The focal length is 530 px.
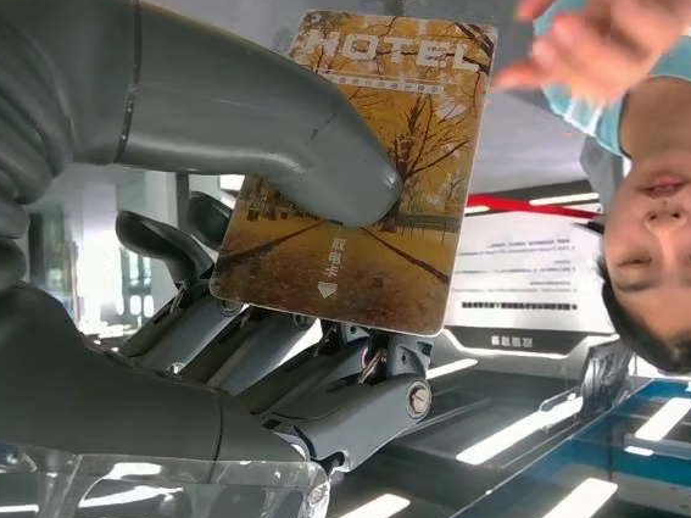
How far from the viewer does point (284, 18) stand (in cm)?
140.6

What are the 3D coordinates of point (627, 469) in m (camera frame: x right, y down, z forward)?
(1.826, 1.367, 3.212)

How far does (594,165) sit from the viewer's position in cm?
276.8

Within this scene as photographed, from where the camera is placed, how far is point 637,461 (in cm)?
317.3

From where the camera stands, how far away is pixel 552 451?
10.653ft

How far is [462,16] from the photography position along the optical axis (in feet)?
7.32

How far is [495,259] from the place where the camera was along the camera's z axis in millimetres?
6304

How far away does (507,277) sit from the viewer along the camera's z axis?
6184 mm

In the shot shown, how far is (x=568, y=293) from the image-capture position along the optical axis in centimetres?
570.6

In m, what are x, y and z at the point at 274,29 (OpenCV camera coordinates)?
(-0.186, -0.614, 1.442)

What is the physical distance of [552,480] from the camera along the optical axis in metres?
3.15

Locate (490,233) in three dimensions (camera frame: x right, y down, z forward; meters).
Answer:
(1.801, -0.315, 6.388)
